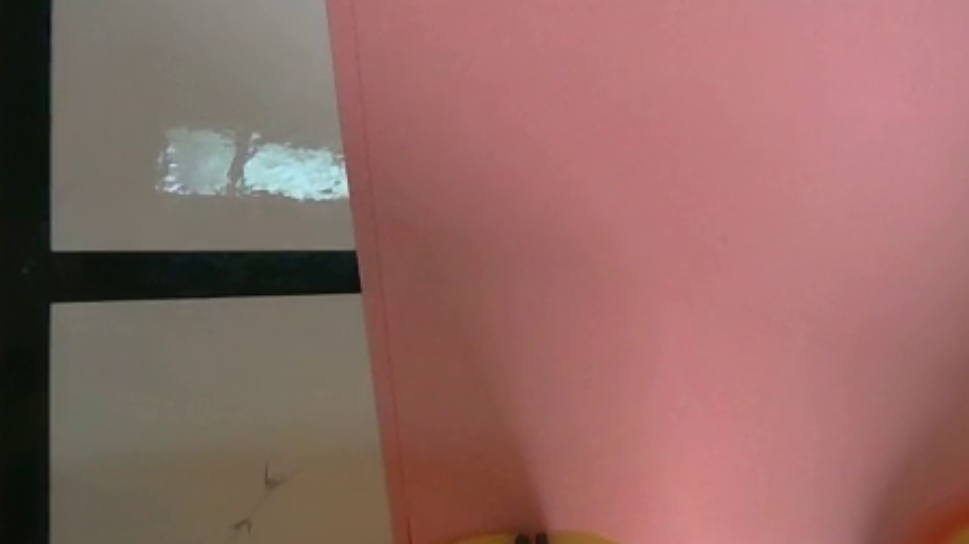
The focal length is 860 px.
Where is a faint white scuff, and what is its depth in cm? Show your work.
Position in the image: (201, 160)
Edge pixels: (158, 160), (344, 167)
Size in pixels = √((344 − 158)² + (167 − 160)²) = 186 px
Actual size ≈ 1.5 cm
Depth = focal length × actual size ÷ size in pixels = 860 × 1.5 ÷ 186 = 6.9 cm
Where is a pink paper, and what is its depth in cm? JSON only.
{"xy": [704, 197], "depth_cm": 9.6}
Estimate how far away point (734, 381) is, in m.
0.103
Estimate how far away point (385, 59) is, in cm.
7.5
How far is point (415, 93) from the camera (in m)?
0.077
